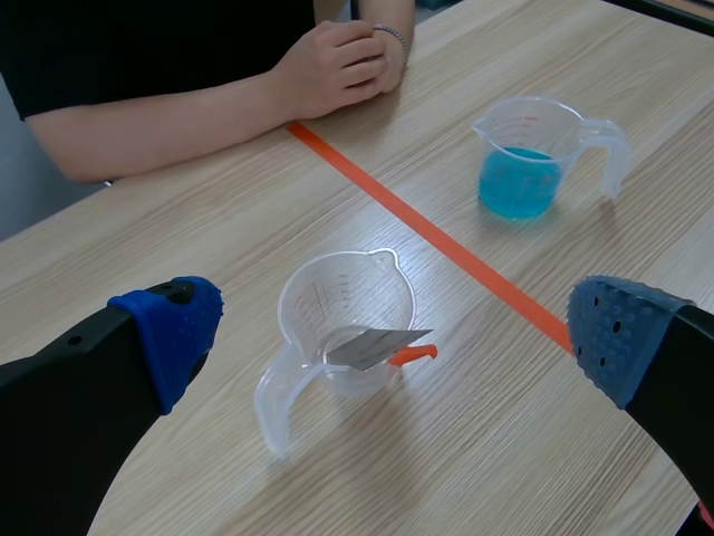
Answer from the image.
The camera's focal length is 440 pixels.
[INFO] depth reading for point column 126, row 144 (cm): 46.2
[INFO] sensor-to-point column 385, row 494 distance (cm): 30.9
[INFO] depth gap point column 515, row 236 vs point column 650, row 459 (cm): 11.9
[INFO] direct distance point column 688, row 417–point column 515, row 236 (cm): 37.1
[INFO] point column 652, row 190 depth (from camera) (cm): 45.4
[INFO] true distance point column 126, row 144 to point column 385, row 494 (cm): 42.5
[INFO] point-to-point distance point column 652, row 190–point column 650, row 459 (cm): 28.1
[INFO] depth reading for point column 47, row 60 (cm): 43.1
